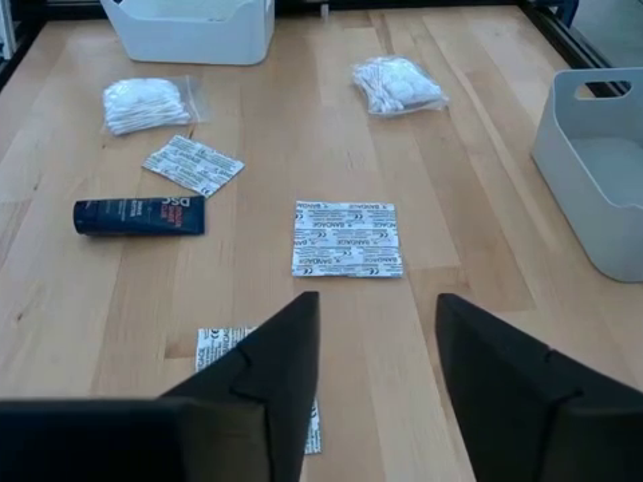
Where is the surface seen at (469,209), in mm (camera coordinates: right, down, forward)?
(137, -29, 397)

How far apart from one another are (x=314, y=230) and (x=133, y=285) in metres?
0.15

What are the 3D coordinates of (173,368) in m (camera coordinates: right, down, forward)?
(-0.102, 0.089, 0.306)

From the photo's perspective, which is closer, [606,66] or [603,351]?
[603,351]

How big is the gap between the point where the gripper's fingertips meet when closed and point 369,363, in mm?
209

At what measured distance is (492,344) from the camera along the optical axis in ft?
0.25

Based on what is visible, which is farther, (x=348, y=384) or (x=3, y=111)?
(x=3, y=111)

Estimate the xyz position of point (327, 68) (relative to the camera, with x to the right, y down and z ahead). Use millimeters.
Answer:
(8, -219, 553)

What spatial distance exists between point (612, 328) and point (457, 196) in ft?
0.55

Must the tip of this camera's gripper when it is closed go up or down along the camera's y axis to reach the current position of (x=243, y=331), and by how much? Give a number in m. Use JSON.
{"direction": "down", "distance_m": 0.048}

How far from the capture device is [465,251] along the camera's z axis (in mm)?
367

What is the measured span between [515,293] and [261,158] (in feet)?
0.89

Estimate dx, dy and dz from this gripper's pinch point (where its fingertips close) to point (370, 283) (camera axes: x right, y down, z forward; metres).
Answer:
(0.024, 0.015, 0.240)

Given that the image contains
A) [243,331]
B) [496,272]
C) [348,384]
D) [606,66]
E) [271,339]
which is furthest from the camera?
[606,66]

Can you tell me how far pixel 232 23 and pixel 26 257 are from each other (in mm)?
337

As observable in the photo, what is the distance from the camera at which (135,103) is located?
476 mm

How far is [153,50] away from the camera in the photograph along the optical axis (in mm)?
553

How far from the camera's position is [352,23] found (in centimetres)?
63.3

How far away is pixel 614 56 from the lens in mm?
2291

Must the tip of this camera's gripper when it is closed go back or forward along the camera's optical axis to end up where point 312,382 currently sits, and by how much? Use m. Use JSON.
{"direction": "back", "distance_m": 0.018}

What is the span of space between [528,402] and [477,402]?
1.9cm

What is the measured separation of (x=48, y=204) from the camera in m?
0.41

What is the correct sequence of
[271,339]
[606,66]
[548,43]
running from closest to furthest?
1. [271,339]
2. [606,66]
3. [548,43]

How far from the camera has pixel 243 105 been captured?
505 mm

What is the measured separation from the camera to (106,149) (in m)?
0.46

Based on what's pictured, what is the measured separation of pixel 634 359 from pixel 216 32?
0.54 m
